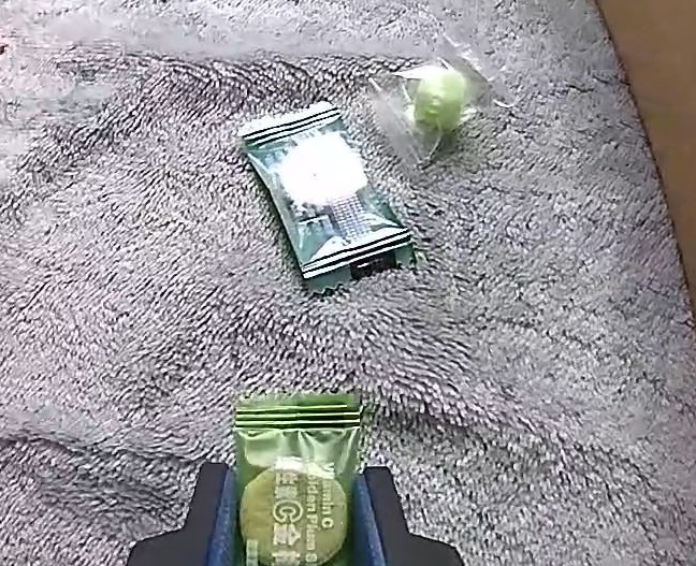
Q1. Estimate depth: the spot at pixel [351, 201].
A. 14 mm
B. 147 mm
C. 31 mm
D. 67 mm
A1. B

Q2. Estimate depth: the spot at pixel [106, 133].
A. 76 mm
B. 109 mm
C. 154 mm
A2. C

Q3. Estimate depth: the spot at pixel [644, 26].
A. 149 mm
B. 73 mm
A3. A

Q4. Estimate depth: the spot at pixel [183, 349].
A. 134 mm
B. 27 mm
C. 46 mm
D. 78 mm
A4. A

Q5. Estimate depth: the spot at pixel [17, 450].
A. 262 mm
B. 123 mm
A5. B

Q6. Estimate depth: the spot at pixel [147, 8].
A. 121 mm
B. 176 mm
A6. B

